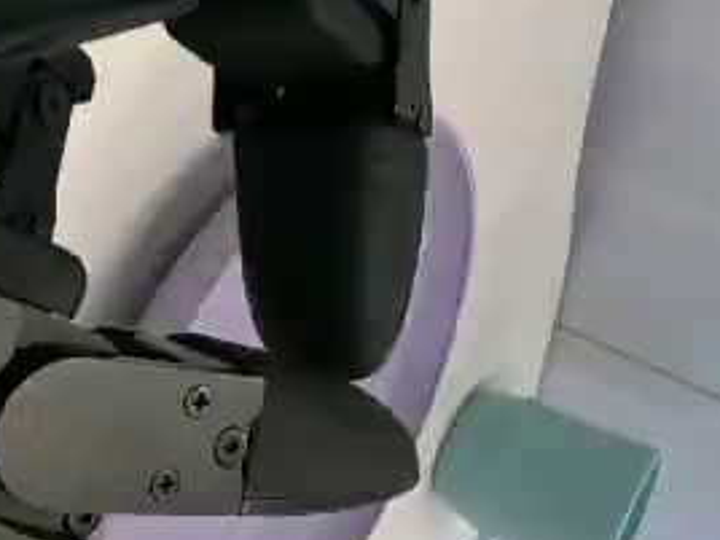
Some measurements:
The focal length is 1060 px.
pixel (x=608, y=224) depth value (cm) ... 58.2
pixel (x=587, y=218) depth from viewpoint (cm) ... 58.7
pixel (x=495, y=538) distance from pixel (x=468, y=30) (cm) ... 25.3
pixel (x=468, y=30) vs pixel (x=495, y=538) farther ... pixel (x=495, y=538)
